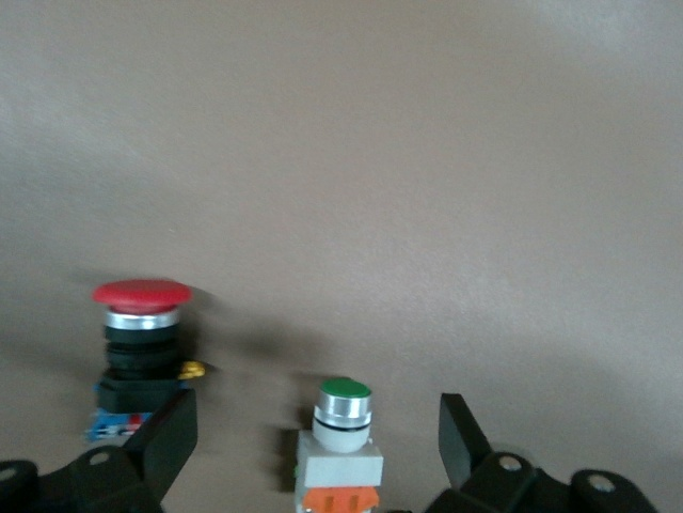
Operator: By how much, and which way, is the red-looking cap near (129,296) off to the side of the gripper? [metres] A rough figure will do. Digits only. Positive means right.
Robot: -0.08
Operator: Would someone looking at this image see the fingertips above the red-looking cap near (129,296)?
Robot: no
